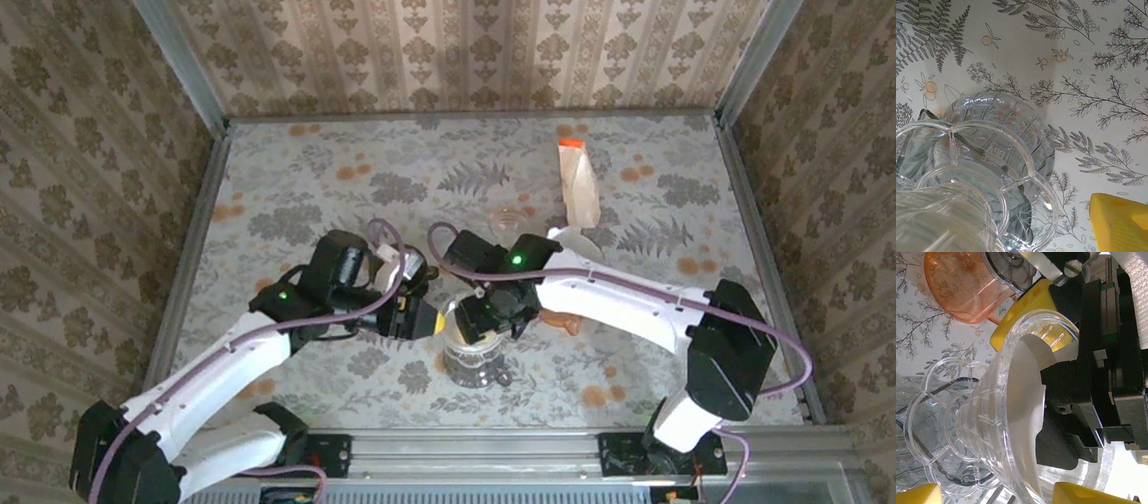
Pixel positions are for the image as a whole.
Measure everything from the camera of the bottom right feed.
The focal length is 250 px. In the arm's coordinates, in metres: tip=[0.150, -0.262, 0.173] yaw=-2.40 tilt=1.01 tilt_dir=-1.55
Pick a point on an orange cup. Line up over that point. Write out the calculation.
Orange cup: at (965, 287)
Going straight down, the gripper lands at: (997, 494)
Gap right in the picture: about 0.103 m, after correcting for the viewing angle (in raw pixels, the point is left of the landing spot)
Gap up in the picture: about 0.237 m
Picture right, in the arm's axes = (cos(yaw), sin(yaw)) = (cos(-2.40), sin(-2.40)) = (-0.737, -0.675)
Picture up, in the arm's axes = (-sin(yaw), cos(yaw)) = (0.675, -0.737)
Move = gap right * picture right + gap up * picture up = 0.103 * (-0.737, -0.675) + 0.237 * (0.675, -0.737) = (0.084, -0.244) m
Goal = tip + move = (0.150, -0.262) + (0.084, -0.244) = (0.234, -0.506) m
Length of the move = sqrt(0.084^2 + (-0.244)^2) = 0.258 m
Already lined up (within 0.02 m)? 0.258 >= 0.02, so no
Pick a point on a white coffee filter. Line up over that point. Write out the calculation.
White coffee filter: at (1025, 398)
Going straight down, the gripper lands at: (997, 494)
Gap right in the picture: about 0.010 m
Gap up in the picture: about 0.039 m
Picture right, in the arm's axes = (cos(yaw), sin(yaw)) = (cos(-2.40), sin(-2.40)) = (-0.737, -0.675)
Picture up, in the arm's axes = (-sin(yaw), cos(yaw)) = (0.675, -0.737)
Move = gap right * picture right + gap up * picture up = 0.010 * (-0.737, -0.675) + 0.039 * (0.675, -0.737) = (0.019, -0.035) m
Goal = tip + move = (0.150, -0.262) + (0.019, -0.035) = (0.169, -0.297) m
Length of the move = sqrt(0.019^2 + (-0.035)^2) = 0.040 m
Already lined up (within 0.02 m)? 0.040 >= 0.02, so no
